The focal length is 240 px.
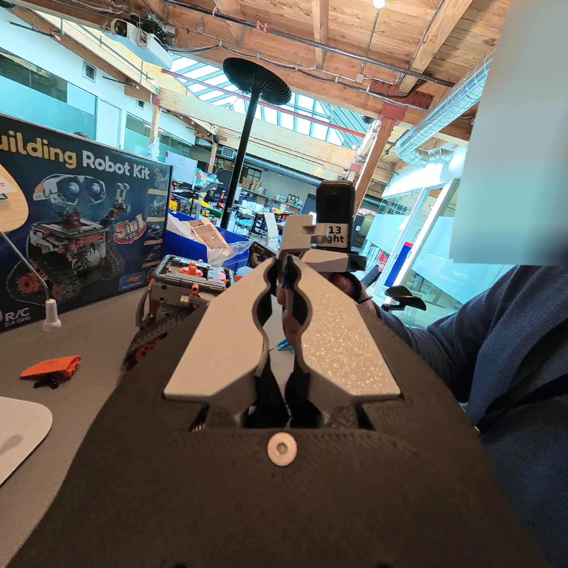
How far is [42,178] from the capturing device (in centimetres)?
25.8

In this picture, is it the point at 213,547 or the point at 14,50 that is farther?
the point at 14,50

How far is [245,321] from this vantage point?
0.285 ft

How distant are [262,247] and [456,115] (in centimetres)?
244.4

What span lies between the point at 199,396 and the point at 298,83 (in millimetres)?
4669

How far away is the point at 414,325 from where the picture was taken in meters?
3.517

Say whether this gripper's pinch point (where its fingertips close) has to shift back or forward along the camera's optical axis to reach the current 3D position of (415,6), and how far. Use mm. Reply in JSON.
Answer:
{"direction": "forward", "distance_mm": 2216}

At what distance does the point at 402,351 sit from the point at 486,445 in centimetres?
27.3

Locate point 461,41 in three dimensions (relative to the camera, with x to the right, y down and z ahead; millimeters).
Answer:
(1862, -2541, 2498)

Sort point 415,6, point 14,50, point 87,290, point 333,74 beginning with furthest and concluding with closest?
1. point 14,50
2. point 333,74
3. point 415,6
4. point 87,290

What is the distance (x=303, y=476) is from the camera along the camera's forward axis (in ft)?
0.148

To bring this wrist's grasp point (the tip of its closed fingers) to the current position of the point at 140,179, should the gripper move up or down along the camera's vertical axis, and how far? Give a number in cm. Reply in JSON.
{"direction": "up", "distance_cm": 14.7}

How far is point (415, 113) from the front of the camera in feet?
11.251

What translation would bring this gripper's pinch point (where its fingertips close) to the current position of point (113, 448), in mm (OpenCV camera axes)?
(-38, 52, -99)

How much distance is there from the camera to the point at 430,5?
7.563 feet

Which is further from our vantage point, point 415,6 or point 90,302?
point 415,6

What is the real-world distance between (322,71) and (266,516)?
4.622 metres

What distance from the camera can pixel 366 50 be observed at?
309.2 cm

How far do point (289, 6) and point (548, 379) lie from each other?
4347 millimetres

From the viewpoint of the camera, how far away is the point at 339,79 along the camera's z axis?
349.2cm

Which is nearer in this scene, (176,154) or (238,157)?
(238,157)

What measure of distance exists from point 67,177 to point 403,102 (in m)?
4.271

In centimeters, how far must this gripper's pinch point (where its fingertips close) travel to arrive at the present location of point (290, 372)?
26.5

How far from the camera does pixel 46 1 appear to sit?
342.0 cm

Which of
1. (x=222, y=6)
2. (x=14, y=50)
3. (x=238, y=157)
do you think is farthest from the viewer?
(x=14, y=50)

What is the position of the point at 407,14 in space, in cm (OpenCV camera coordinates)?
(127.6, -279.5, 246.7)

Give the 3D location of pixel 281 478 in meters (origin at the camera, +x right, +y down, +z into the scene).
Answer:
(-0.001, 0.037, 0.045)
